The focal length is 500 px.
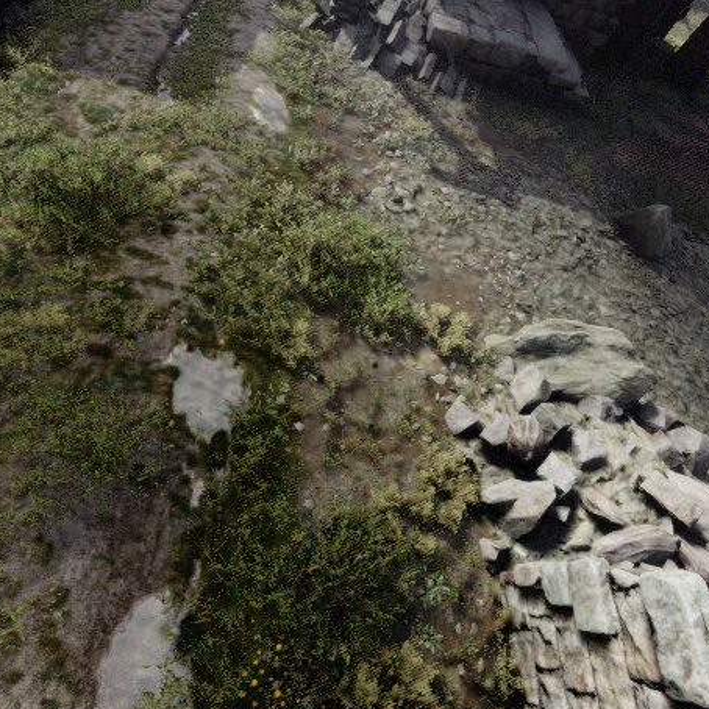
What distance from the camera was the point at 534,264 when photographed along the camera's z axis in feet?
28.3

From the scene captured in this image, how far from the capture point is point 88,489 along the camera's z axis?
448cm

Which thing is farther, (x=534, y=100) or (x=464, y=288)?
(x=534, y=100)

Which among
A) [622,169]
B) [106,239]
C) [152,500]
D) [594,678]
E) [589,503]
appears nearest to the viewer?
[594,678]

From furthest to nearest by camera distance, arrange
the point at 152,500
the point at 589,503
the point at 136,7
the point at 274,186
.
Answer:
the point at 136,7
the point at 274,186
the point at 589,503
the point at 152,500

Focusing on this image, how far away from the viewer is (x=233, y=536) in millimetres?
5054

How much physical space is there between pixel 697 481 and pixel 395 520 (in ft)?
13.8

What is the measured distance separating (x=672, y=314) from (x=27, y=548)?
1011cm

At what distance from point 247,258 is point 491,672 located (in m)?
5.54

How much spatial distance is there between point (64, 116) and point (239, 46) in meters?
3.86

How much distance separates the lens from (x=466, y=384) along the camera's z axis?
268 inches

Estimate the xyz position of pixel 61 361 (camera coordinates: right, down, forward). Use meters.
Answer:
(-3.12, 0.05, 5.45)

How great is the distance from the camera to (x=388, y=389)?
6474mm

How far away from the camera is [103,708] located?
13.5ft

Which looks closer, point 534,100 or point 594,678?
point 594,678

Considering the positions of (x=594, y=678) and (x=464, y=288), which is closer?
(x=594, y=678)

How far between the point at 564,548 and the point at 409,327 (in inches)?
131

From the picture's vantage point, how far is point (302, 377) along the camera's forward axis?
246 inches

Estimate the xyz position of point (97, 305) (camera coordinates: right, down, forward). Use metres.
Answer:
(-2.96, -0.59, 5.82)

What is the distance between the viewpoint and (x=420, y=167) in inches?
360

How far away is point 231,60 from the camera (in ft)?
29.8

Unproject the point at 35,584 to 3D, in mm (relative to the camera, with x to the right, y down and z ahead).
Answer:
(-2681, 1920, 4420)

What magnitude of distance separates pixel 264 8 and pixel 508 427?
33.0 feet
